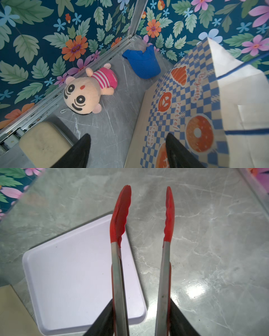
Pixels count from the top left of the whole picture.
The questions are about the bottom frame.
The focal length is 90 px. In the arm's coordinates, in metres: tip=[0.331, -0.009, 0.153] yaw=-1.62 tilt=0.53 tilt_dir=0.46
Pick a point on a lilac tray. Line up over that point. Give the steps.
Lilac tray: at (73, 269)
Spot straight below the gripper: (155, 270)
Gap right in the image ≈ -0.244 m
Gap up in the image ≈ -0.009 m
Image right, in the arm's axes = (cos(yaw), sin(yaw)) = (cos(-1.62), sin(-1.62)) = (-0.049, -0.999)
Image up, in the arm's axes = (-sin(yaw), cos(yaw)) = (0.999, -0.049)
Move = gap right × image right + gap up × image up = -0.244 × (-0.049, -0.999) + (-0.009) × (0.999, -0.049) = (0.003, 0.244) m
Goal = tip + move = (0.331, -0.009) + (0.003, 0.244) = (0.334, 0.235) m
Length of the move = √(0.003² + 0.244²) = 0.244 m
Lined up already (within 0.02 m)? 0.244 ≥ 0.02, so no
